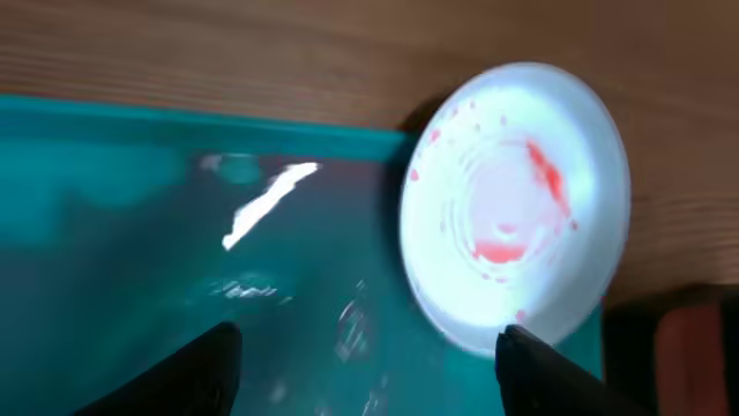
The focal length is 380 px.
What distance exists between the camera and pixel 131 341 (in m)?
0.191

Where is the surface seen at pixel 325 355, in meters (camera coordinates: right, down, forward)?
(-0.029, 0.090, 0.231)

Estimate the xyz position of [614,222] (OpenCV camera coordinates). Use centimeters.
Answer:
(19.4, 1.1, 29.8)

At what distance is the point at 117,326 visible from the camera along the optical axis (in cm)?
18.9

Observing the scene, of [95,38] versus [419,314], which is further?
[419,314]

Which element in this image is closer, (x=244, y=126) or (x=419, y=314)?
(x=244, y=126)

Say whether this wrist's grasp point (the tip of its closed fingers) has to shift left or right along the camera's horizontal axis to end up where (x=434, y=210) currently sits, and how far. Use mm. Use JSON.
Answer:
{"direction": "right", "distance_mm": 43}

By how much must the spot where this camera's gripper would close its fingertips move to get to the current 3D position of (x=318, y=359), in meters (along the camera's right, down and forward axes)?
(-0.032, 0.059, 0.134)

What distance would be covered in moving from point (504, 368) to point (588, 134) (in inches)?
9.85

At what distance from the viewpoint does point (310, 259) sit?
231 mm

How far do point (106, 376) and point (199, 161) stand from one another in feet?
0.389

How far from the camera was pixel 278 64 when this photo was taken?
23.3 centimetres

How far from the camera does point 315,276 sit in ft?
0.763

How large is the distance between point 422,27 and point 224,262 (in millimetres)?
216

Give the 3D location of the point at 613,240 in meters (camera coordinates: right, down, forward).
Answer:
(0.193, 0.025, 0.297)

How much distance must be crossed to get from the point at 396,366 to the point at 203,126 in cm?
19.2

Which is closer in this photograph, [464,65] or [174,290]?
[174,290]

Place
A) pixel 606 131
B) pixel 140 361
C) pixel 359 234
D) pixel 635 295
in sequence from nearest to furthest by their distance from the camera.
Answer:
pixel 140 361 < pixel 359 234 < pixel 606 131 < pixel 635 295

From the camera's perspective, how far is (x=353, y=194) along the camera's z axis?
246 mm

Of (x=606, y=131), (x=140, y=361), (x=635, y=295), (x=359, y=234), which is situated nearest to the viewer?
(x=140, y=361)

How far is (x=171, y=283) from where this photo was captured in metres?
0.200

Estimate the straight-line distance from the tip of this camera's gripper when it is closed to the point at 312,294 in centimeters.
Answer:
14.1

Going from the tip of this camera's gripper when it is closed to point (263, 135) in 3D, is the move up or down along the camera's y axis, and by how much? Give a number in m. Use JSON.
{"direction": "up", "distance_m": 0.077}

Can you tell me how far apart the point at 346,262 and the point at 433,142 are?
0.310 ft

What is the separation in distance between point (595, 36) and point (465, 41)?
15.9cm

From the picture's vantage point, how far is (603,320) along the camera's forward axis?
1.097 ft

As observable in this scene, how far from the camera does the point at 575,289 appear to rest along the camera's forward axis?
29.8cm
